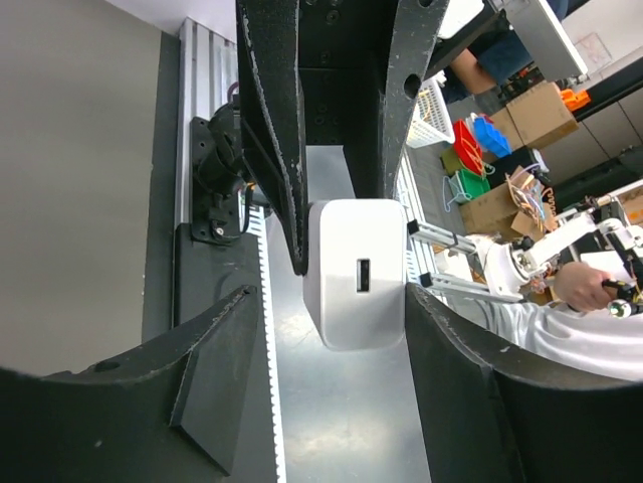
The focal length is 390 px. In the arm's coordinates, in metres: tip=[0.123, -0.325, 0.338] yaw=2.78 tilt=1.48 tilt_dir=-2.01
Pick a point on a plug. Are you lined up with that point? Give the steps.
Plug: pixel (356, 277)
Going straight down, the gripper lands at: (329, 292)
Error right in the image ≈ -0.001 m
Error up in the image ≈ 0.000 m
Image right, in the arm's axes = (cos(yaw), sin(yaw)) = (cos(2.78), sin(2.78)) = (-0.935, 0.354)
Image up, in the arm's axes = (-sin(yaw), cos(yaw)) = (-0.354, -0.935)
Move = error right * image right + error up * image up = -0.001 * (-0.935, 0.354) + 0.000 * (-0.354, -0.935) = (0.001, 0.000) m
Target = tip + move = (0.123, -0.325) + (0.001, 0.000) = (0.124, -0.325) m
Length of the move = sqrt(0.001^2 + 0.000^2) = 0.001 m
Lined up (within 0.02 m)? 0.001 < 0.02, so yes
